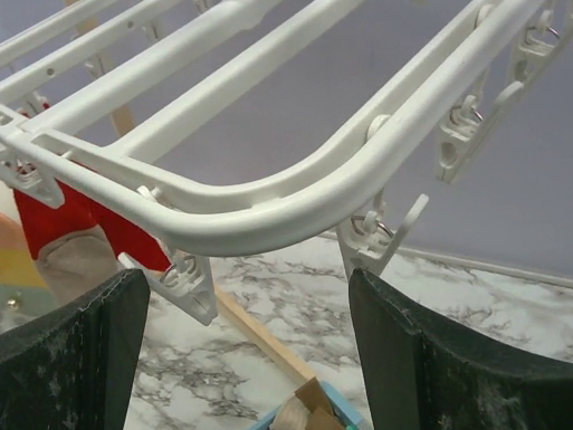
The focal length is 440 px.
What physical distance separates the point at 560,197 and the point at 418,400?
1.926 ft

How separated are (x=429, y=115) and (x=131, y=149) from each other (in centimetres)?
10.9

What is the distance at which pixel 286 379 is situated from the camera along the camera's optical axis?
1.874ft

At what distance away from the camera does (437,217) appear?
2.185ft

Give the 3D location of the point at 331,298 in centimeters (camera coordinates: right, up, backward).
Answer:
(6.7, -12.6, -66.3)

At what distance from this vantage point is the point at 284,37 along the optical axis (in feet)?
0.66

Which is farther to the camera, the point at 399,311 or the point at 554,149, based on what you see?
the point at 554,149

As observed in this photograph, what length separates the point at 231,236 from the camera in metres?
0.12

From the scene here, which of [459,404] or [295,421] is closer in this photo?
[459,404]

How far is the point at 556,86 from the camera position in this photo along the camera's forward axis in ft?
1.60

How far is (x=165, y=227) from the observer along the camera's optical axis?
0.415 ft

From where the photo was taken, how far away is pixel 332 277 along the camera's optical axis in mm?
693

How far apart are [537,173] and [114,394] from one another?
0.58 meters

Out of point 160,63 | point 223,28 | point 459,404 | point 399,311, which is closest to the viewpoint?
point 459,404

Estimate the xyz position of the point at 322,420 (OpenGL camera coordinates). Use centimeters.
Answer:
(3.7, -21.2, -44.7)

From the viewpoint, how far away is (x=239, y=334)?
63.1 cm

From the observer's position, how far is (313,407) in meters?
0.46

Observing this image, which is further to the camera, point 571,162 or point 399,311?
point 571,162

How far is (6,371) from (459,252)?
0.70 m

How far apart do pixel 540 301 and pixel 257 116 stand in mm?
481

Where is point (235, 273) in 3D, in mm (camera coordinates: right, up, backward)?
(-86, -96, -723)

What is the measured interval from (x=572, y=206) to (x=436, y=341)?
1.947 feet

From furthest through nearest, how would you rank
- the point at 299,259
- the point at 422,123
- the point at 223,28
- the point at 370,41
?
the point at 299,259 > the point at 370,41 > the point at 223,28 > the point at 422,123
